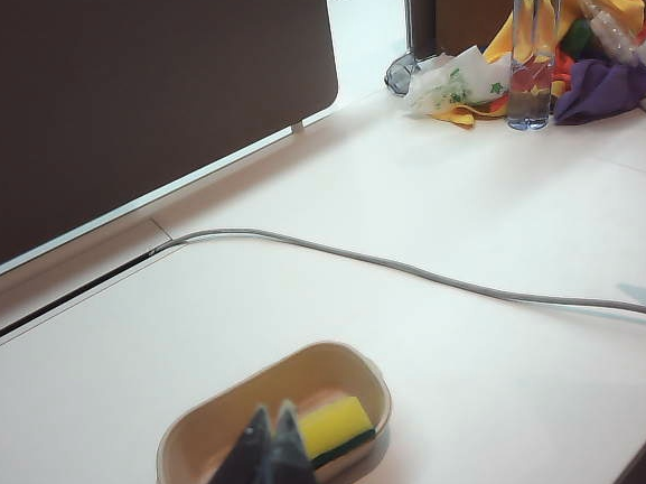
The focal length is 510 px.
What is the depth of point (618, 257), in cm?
56.4
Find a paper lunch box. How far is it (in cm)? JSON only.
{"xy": [198, 441], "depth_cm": 43.2}
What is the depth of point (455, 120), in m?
0.87
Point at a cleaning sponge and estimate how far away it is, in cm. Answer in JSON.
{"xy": [334, 426], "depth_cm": 38.3}
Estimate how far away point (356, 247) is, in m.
0.65
